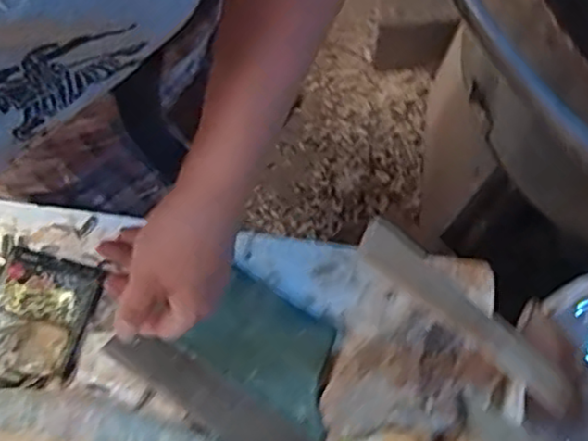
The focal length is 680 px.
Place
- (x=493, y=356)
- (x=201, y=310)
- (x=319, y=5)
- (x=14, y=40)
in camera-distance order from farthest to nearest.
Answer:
(x=493, y=356), (x=201, y=310), (x=319, y=5), (x=14, y=40)

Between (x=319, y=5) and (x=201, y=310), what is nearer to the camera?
(x=319, y=5)

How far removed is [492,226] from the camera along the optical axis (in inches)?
39.26

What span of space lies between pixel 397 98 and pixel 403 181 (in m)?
0.194

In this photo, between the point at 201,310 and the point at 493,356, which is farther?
the point at 493,356

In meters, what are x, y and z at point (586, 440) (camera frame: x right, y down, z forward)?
(0.266, 0.199, 0.618)

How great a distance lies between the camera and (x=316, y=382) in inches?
22.53

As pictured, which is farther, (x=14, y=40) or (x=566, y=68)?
(x=566, y=68)

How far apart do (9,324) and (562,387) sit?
480 mm

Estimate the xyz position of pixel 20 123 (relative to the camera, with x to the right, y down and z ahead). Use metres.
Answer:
(-0.118, -0.042, 0.297)

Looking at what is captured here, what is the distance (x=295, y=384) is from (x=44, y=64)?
0.368m

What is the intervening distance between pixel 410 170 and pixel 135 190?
779 mm

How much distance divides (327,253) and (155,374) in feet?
0.591

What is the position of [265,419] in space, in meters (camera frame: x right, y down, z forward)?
(-0.023, 0.160, 0.562)

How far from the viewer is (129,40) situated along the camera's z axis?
289 mm

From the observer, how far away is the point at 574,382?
62.1 centimetres

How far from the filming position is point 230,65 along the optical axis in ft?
1.235

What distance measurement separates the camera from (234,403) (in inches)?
22.34

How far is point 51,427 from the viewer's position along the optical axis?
0.546 metres

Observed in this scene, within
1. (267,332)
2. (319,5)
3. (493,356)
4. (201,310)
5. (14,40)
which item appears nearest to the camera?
(14,40)

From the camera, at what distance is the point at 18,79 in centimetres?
28.1

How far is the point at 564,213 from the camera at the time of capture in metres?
0.764

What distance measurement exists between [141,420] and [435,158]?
0.953 metres
